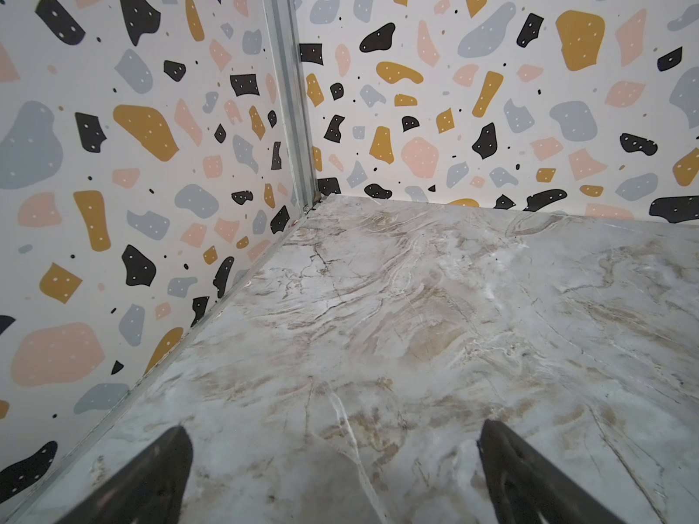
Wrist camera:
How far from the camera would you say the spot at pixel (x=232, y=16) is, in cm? Roughly 37.0 cm.
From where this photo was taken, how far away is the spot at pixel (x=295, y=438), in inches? Roughly 7.9 in.
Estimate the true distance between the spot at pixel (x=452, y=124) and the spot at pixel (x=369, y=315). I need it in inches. Roughly 12.1 in.
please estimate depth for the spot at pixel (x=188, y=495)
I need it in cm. Roughly 17.6 cm.
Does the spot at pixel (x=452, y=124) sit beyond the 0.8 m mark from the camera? No.
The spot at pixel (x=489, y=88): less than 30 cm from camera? No.
